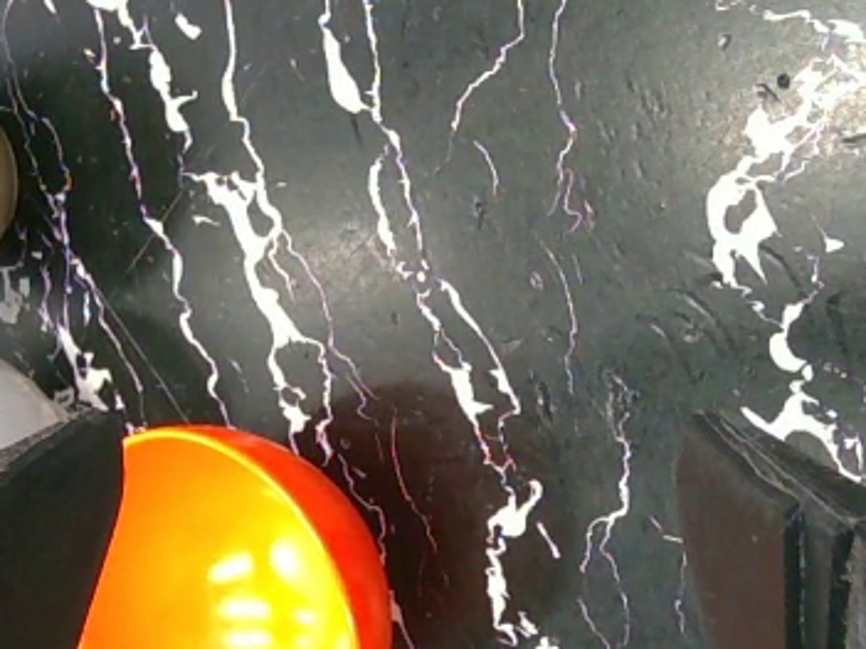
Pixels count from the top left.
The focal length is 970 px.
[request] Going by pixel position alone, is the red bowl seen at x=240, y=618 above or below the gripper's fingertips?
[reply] Below.
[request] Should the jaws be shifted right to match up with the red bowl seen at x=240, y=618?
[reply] Nope.
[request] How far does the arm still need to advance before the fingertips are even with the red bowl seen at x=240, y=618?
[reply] 0.043 meters.
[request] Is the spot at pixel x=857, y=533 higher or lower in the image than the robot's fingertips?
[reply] Lower.
